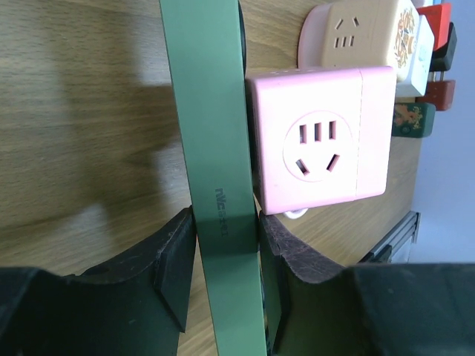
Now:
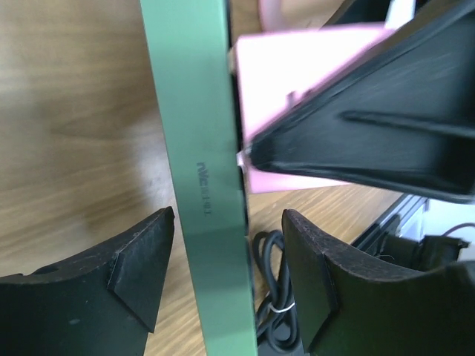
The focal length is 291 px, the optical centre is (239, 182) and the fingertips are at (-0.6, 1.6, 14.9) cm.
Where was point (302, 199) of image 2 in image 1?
[313, 228]
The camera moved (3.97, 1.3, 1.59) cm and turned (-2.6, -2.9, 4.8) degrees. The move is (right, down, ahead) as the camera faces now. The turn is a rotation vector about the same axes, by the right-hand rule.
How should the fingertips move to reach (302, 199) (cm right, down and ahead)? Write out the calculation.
In image 1: (313, 228)
Lens distortion: small
Corrected for the turn = (313, 228) rotated by (2.6, 2.9, -4.8) degrees = (332, 208)
Parallax in x = 332 − 302 = 30 px
Pixels from centre = 332 − 239 = 93 px
Depth = (focal length × move right − pixels from centre × move ahead) / parallax = (291 × 3.97 − 93 × 1.59) / 30 = (1155.27 − 147.87) / 30 = 1007.4 / 30 = 33.6 cm
Right of the camera = (x − centre x) × depth / focal length = (302 − 239) × 33.6 / 291 = 7.3 cm
Down from the camera = (y − centre y) × depth / focal length = (199 − 182) × 33.6 / 291 = 2.0 cm
Offset = (right, down, depth) − fingertips = (7.3, 2.0, 33.6) − (-0.6, 1.6, 14.9) = (7.9, 0.4, 18.7) cm
Is that point where the fingertips would close? no
